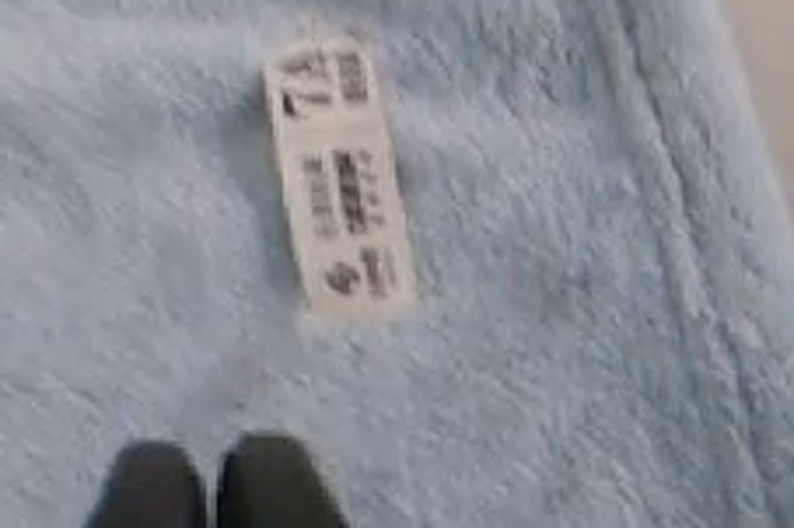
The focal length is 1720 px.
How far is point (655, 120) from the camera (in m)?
0.30
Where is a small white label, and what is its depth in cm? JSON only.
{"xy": [323, 92], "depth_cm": 32.0}
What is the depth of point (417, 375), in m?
0.29
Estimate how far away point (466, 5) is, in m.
0.32
